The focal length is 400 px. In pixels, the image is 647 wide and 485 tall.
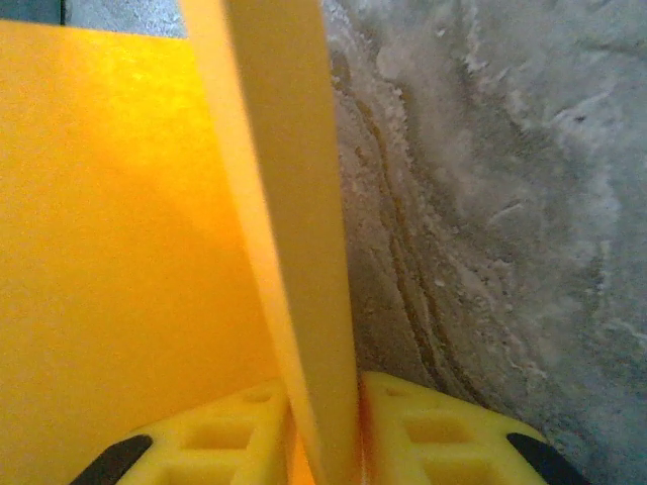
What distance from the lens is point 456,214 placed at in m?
0.071

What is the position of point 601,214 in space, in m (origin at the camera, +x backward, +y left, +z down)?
(-0.054, -0.038, -0.004)

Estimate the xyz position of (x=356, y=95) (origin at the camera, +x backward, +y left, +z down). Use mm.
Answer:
(-81, -6, -30)

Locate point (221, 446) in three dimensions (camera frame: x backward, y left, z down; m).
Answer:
(-0.072, 0.019, 0.037)

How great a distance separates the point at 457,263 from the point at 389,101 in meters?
0.033

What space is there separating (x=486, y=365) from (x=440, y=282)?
0.018 metres

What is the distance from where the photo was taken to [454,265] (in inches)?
2.92

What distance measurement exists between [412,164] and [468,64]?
20 millimetres

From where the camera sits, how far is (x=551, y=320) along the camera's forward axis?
6.3 cm

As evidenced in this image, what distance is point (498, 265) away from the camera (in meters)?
0.067

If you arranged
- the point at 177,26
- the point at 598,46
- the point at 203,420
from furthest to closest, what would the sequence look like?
the point at 177,26
the point at 203,420
the point at 598,46

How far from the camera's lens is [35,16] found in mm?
220

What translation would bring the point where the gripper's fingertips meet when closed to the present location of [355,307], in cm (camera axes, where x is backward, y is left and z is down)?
(-0.6, -0.7, -1.9)

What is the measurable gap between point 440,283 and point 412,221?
13mm

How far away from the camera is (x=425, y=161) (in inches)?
2.87

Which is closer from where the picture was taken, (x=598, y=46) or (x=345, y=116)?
(x=598, y=46)

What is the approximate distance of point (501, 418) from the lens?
6.8cm

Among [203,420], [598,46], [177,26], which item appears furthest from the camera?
[177,26]

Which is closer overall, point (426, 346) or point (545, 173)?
point (545, 173)

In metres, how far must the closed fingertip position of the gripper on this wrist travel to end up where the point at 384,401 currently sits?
0.022

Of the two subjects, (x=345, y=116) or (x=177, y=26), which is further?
(x=177, y=26)

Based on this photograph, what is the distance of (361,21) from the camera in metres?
0.075

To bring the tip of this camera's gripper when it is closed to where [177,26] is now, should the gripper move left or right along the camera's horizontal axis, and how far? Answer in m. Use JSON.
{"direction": "left", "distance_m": 0.050}

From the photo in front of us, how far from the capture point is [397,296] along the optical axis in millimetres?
87

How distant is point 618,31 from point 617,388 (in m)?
0.049
